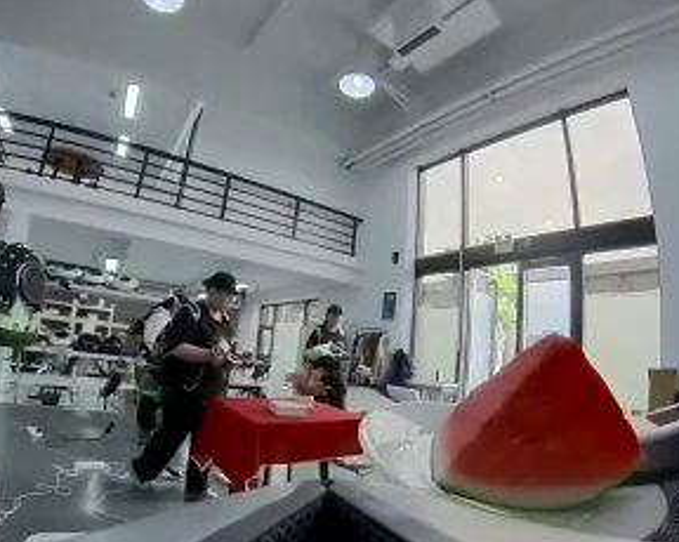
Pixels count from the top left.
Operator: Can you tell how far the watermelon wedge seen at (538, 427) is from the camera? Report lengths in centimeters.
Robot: 11.1 cm.
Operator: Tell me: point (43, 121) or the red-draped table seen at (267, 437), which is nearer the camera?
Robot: The red-draped table seen at (267, 437).
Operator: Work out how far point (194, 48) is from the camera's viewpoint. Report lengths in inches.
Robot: 201.3 in.
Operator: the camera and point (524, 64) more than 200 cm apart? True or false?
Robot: True.
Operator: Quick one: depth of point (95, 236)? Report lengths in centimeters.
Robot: 435.3 cm.
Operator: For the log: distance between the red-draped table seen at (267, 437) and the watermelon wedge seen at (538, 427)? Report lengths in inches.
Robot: 61.4 in.
